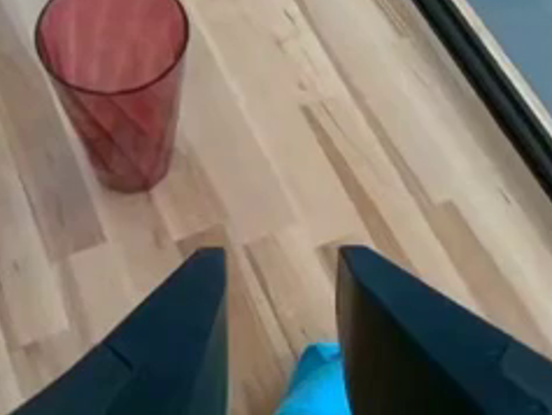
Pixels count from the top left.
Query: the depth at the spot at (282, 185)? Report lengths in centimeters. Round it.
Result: Estimated at 58 cm.
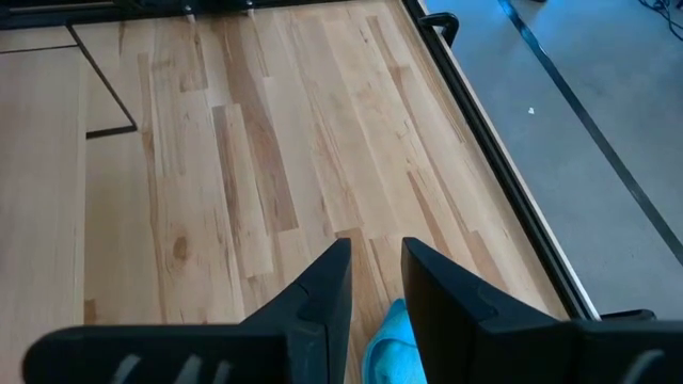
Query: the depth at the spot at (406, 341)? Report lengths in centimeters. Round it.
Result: Estimated at 39 cm.
